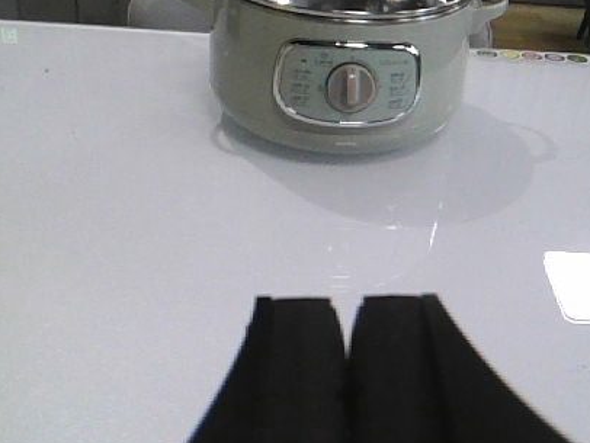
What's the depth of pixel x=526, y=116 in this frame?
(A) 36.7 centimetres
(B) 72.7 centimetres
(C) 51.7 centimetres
(B) 72.7 centimetres
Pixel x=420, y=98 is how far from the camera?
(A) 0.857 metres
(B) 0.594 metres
(B) 0.594 metres
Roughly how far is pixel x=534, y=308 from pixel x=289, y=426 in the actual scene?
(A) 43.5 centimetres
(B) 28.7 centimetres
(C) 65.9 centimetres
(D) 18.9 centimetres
(A) 43.5 centimetres
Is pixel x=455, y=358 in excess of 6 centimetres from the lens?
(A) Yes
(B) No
(A) Yes
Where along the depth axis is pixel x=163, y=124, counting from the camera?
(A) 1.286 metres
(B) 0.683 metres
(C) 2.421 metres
(B) 0.683 metres
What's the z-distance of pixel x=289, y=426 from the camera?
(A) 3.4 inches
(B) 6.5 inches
(A) 3.4 inches
